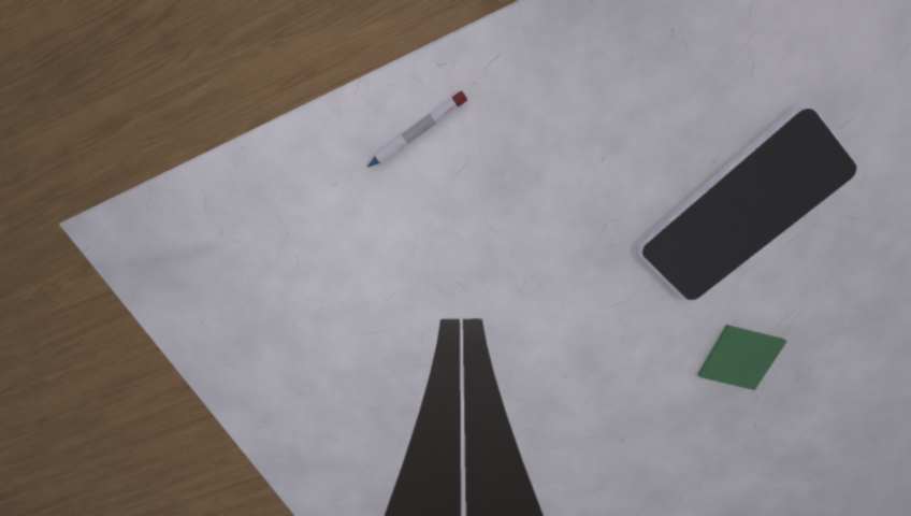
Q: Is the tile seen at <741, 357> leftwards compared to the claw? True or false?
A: false
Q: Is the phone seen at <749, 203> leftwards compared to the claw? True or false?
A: false
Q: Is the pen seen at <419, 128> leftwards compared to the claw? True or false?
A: true
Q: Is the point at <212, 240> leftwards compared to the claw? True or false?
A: true
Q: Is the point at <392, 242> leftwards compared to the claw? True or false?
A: true
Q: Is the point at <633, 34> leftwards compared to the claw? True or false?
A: false
